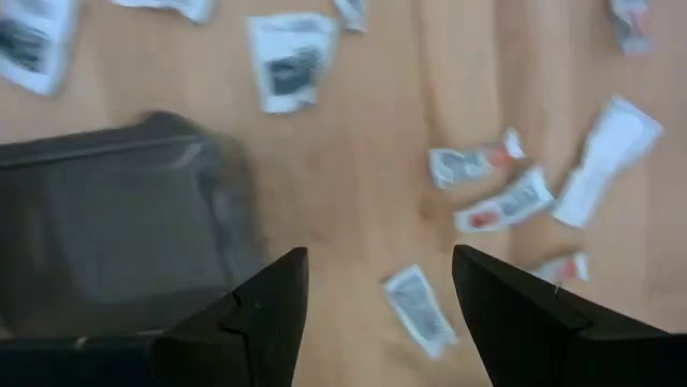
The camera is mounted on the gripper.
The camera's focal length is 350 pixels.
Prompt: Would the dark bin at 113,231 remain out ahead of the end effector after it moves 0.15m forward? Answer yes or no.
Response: No

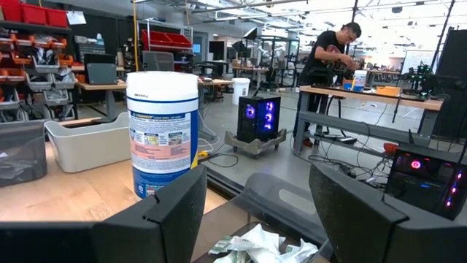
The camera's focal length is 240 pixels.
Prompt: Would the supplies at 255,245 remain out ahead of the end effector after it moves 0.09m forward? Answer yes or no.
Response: Yes

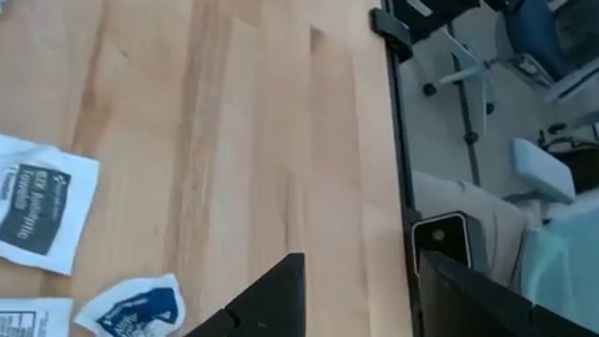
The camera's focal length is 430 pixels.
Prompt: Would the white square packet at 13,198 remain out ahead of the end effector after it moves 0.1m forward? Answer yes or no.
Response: No

